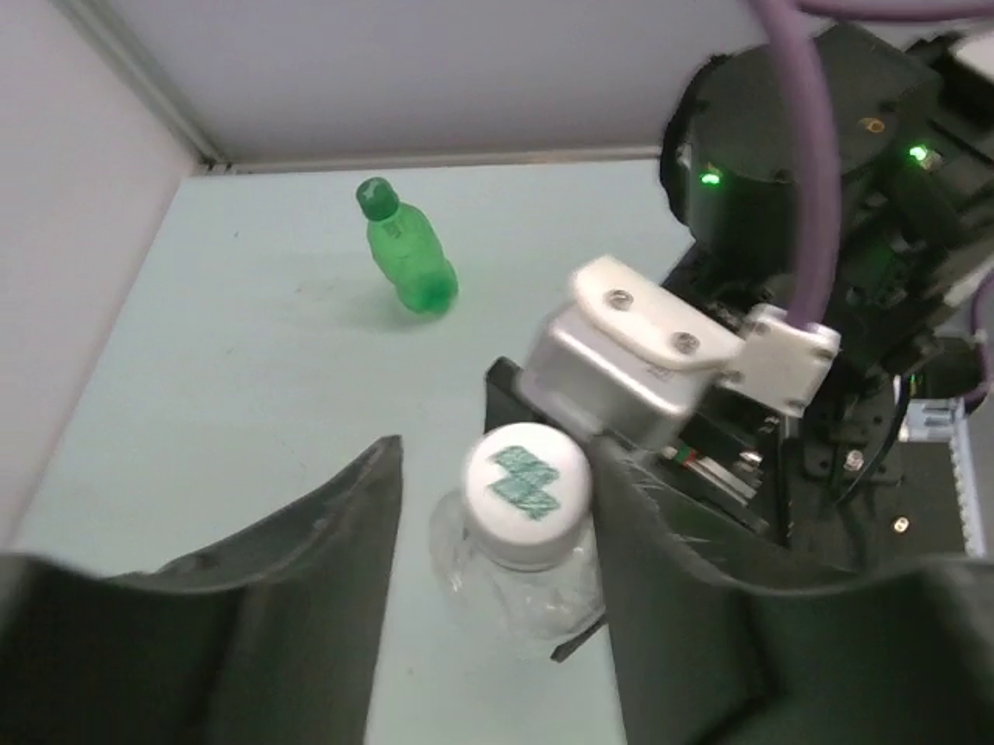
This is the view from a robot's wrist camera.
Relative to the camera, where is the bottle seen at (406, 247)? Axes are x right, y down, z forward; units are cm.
(-8.5, -11.4, 53.6)
